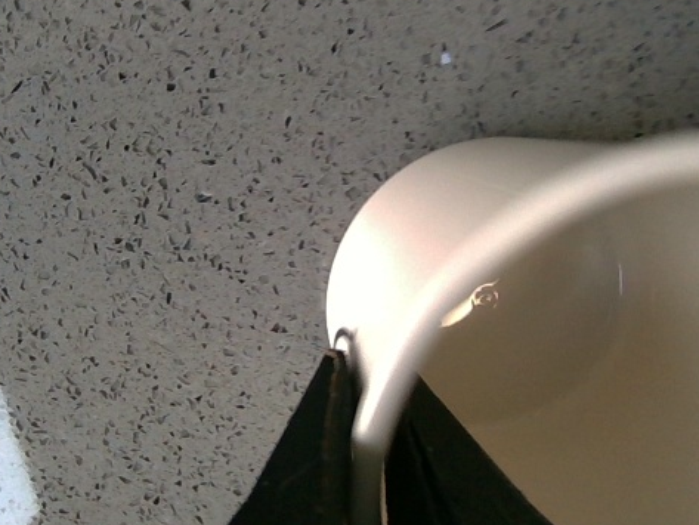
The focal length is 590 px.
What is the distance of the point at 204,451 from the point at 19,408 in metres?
0.05

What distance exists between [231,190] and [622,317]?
0.11m

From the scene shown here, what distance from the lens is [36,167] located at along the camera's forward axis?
15.0cm

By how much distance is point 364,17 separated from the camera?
0.15m

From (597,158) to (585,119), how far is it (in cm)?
10.2

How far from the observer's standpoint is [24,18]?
0.14 meters

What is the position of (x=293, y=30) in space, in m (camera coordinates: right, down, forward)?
(-0.015, -0.060, 0.151)

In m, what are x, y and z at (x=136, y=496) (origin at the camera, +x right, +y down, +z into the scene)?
(-0.062, 0.068, 0.168)

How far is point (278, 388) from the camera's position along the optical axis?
16.7cm

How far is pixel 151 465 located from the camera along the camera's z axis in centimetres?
16.7

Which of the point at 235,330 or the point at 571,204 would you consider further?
the point at 235,330

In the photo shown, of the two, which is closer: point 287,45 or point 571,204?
point 571,204

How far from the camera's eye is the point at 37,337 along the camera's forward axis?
0.16 metres

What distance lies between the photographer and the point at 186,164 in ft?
0.51

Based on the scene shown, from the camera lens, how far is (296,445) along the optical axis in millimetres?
75

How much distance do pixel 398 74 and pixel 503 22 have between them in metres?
0.03

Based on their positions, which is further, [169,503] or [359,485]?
[169,503]

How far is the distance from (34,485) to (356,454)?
134mm

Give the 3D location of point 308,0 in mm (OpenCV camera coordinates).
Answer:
(-11, -68, 150)

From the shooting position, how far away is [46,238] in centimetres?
15.3

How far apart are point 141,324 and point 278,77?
0.252 feet
